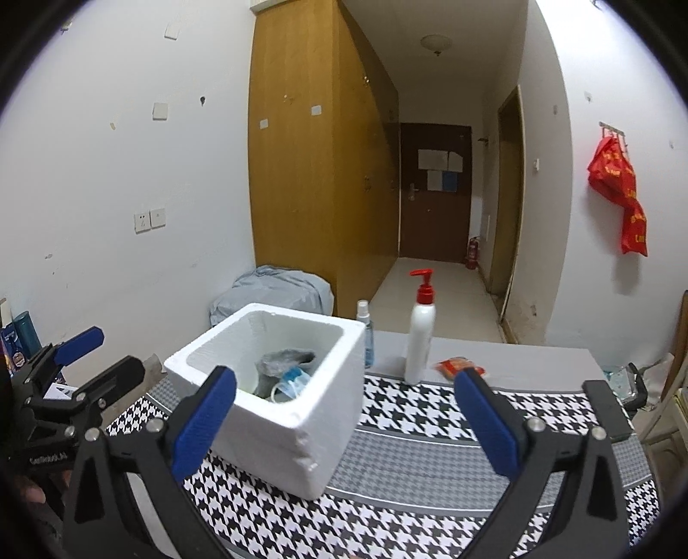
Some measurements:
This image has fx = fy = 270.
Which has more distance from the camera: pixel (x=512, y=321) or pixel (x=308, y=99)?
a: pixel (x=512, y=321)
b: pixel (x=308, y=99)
a

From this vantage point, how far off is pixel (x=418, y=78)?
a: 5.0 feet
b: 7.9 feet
b

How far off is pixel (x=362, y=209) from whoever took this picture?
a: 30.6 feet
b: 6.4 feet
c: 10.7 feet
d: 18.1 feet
b

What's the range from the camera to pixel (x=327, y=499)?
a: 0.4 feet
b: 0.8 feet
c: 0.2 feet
b

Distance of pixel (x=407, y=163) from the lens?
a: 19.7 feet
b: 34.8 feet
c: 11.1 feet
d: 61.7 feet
c

